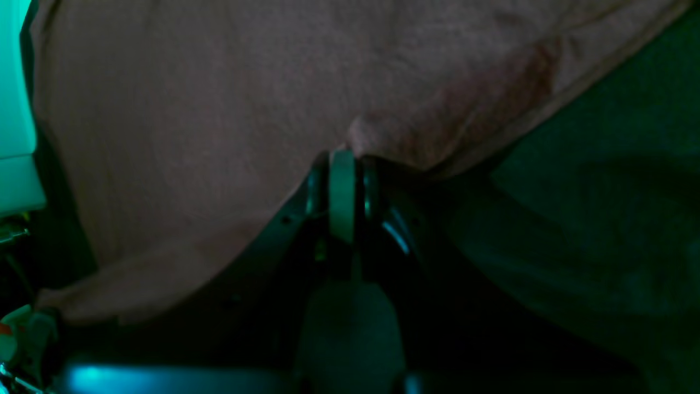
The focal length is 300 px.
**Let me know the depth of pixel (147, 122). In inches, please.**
12.5

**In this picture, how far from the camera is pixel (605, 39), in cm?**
11.3

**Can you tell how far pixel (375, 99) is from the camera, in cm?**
17.3

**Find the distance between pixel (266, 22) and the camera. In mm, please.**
204

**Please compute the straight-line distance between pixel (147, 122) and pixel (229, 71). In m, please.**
0.149

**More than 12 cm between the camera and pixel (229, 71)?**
yes

